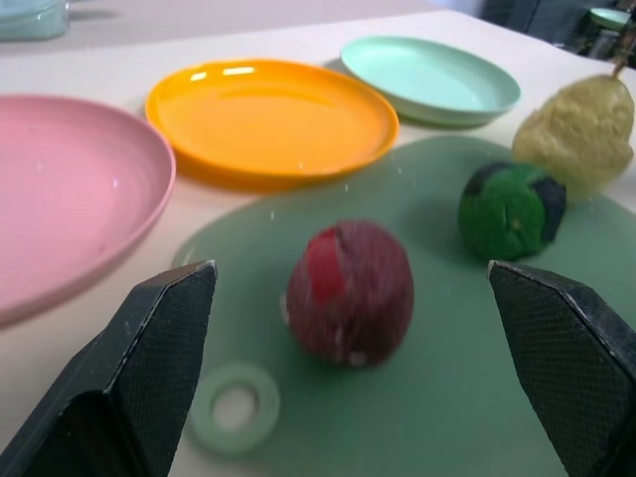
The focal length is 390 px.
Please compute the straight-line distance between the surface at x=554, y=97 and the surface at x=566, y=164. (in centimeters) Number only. 4.6
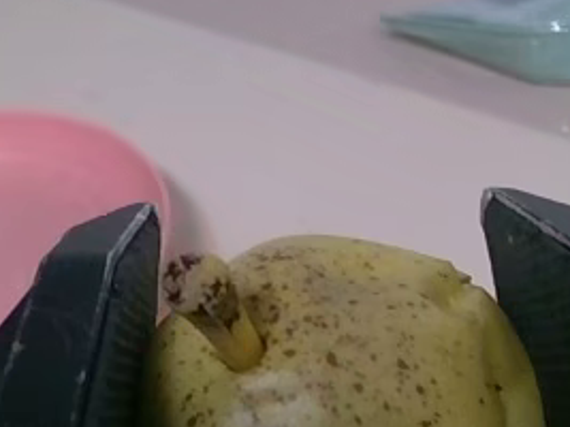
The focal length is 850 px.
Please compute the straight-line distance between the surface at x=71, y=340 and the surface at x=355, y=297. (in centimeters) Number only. 3.0
